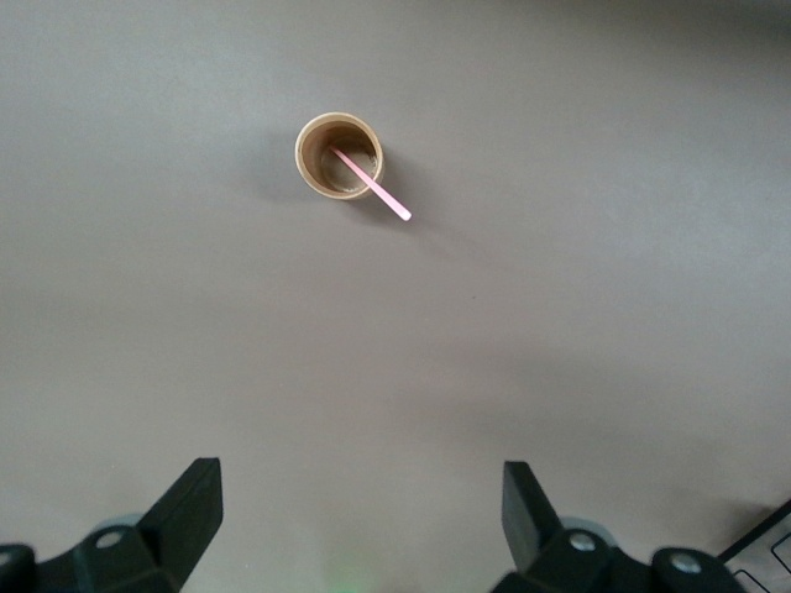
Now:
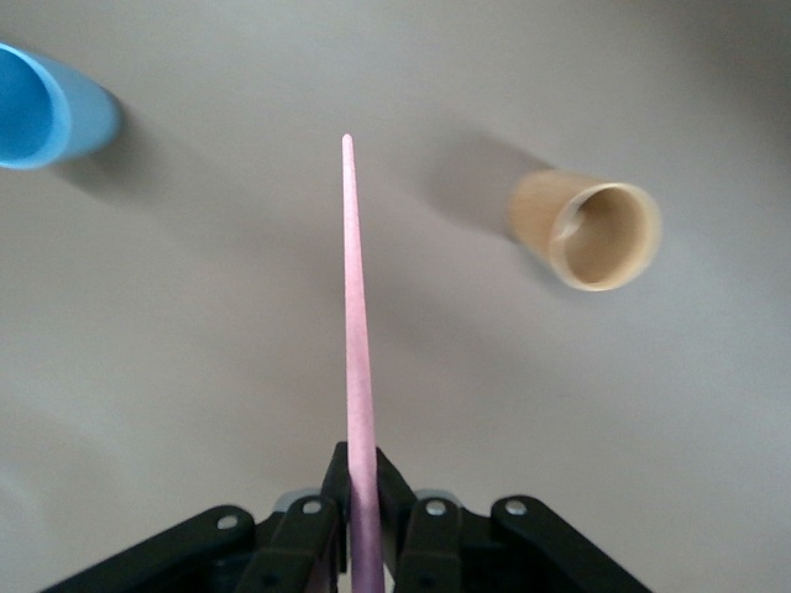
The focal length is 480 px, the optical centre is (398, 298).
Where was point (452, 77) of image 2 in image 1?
[255, 84]
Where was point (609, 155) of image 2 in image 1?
[400, 87]
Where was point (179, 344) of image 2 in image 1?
[148, 360]
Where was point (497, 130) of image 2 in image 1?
[304, 107]
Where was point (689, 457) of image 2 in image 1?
[627, 320]
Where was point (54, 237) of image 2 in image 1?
[41, 309]
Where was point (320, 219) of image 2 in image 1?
[208, 225]
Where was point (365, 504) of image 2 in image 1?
moved
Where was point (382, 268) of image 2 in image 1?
[268, 246]
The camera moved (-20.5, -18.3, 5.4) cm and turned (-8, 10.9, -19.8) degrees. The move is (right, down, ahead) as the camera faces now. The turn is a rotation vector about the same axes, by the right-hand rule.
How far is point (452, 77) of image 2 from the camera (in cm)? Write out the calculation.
Same point in image 1: (255, 84)
Lens distortion: small
Without the rotation = (255, 84) rotated by (8, -10.9, 19.8) degrees = (242, -79)
Parallax in x = 242 - 452 = -210 px
Pixels from centre = 242 - 398 = -156 px
Depth = (focal length * move right - pixels from centre * move ahead) / parallax = (480 * (-20.5) - (-156) * 5.4) / (-210) = (-9840 - (-842.4)) / (-210) = -8997.6 / (-210) = 42.8 cm
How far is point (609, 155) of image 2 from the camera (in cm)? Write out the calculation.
Same point in image 1: (400, 87)
Lens distortion: small
Without the rotation = (400, 87) rotated by (8, -10.9, 19.8) degrees = (396, 0)
Parallax in x = 396 - 609 = -213 px
Pixels from centre = 396 - 398 = -2 px
Depth = (focal length * move right - pixels from centre * move ahead) / parallax = (480 * (-20.5) - (-2) * 5.4) / (-213) = (-9840 - (-10.8)) / (-213) = -9829.2 / (-213) = 46.1 cm
